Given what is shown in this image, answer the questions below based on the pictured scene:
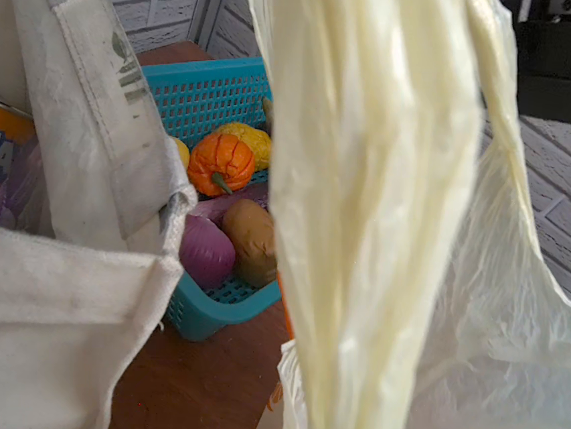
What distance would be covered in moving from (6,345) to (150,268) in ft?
0.203

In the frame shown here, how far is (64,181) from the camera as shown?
232mm

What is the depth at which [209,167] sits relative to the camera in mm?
509

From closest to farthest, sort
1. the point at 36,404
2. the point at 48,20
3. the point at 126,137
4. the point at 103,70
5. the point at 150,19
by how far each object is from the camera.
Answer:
the point at 36,404, the point at 126,137, the point at 103,70, the point at 48,20, the point at 150,19

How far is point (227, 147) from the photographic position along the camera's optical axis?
0.511m

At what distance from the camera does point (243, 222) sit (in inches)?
17.68

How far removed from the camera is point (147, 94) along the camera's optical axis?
0.237 metres

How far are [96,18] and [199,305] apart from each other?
17.6cm

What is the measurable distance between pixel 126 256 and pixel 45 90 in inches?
5.93

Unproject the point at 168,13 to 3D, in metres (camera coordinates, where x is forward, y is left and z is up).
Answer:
(0.719, 0.175, 0.290)

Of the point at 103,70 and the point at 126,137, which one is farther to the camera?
the point at 103,70

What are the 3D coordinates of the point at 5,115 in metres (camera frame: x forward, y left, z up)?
(0.355, 0.200, 0.068)

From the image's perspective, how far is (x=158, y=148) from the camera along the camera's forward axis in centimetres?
21.5

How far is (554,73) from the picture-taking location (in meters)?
0.216

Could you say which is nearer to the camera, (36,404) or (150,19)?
(36,404)

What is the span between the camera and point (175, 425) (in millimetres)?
369

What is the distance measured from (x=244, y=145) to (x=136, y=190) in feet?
1.080

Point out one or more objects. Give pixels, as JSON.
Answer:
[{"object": "purple packet", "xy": [19, 189]}]
